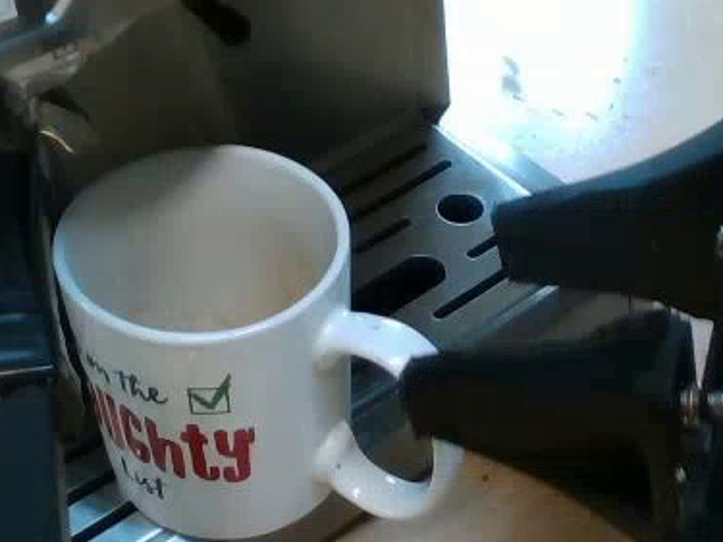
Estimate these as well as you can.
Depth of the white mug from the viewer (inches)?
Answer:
13.9 inches
